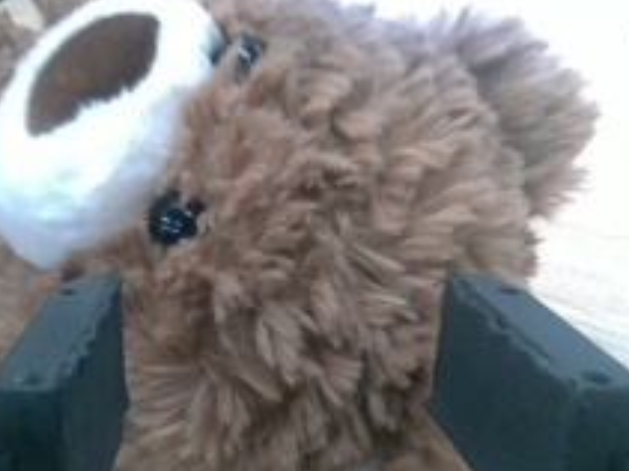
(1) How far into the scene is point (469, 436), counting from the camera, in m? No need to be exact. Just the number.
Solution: 0.09
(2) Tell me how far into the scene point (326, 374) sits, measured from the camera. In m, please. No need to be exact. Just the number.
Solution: 0.12
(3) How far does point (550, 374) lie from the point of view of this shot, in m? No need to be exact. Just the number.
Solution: 0.08
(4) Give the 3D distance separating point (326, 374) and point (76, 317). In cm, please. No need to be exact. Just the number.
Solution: 5
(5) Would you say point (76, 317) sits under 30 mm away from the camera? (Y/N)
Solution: N
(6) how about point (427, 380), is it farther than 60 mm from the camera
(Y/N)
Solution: Y
